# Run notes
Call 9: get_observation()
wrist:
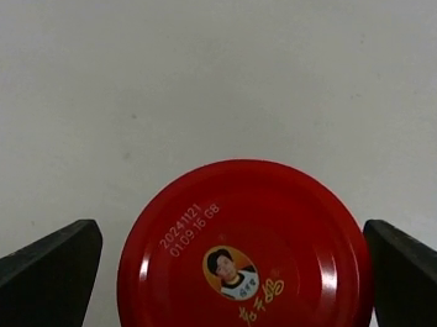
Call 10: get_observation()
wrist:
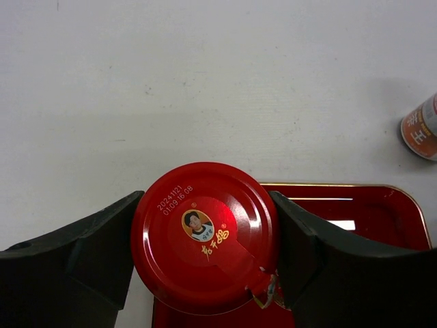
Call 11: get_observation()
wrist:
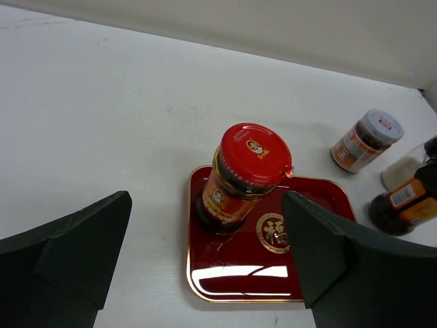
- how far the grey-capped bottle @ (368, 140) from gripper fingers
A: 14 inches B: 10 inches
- A
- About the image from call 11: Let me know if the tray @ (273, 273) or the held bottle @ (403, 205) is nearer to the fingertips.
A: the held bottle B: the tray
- B
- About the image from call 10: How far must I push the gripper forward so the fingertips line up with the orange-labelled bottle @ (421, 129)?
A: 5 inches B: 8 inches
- A
